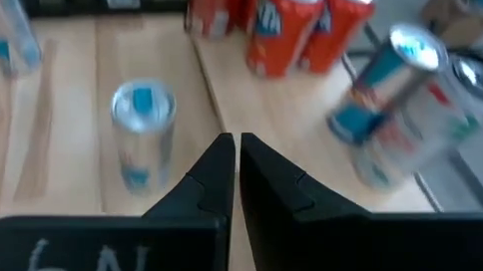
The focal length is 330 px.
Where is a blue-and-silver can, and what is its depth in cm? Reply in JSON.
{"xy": [408, 60], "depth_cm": 27.2}
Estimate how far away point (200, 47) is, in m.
0.44
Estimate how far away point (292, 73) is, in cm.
42.9
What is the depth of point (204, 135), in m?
0.41
